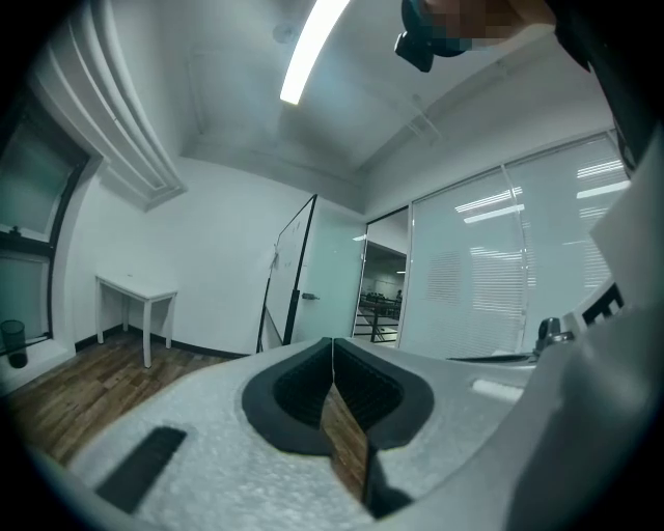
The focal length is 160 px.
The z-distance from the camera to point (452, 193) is 4.6 ft.
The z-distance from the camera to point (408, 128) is 6.1 ft.
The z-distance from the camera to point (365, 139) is 7.3 ft.
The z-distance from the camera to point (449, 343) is 3.8 ft.
